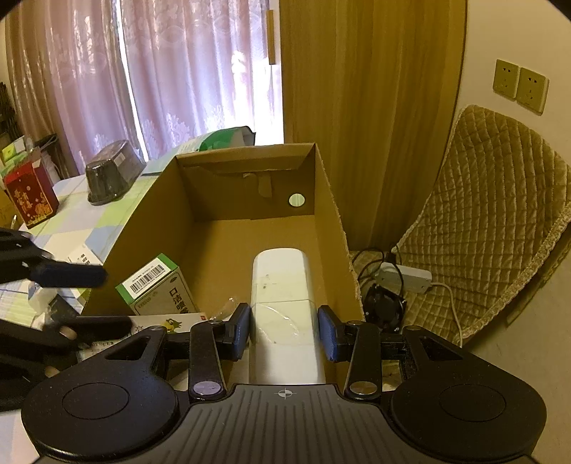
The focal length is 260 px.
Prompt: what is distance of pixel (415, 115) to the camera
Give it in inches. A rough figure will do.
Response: 24 inches

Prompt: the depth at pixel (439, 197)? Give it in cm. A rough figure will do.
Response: 64 centimetres

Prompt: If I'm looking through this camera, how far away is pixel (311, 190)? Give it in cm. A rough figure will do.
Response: 40 centimetres

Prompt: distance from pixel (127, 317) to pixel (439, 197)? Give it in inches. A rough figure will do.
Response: 29 inches

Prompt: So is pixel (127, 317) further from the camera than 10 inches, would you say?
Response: no

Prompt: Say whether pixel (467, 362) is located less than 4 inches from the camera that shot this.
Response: yes

